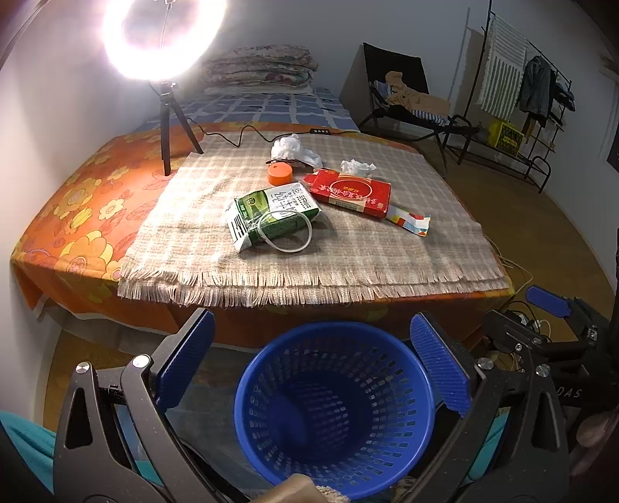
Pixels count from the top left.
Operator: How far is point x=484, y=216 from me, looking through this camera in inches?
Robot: 43.2
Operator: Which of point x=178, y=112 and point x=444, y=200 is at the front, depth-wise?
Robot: point x=178, y=112
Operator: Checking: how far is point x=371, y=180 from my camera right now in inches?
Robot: 16.4
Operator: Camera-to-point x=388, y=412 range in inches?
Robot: 12.6
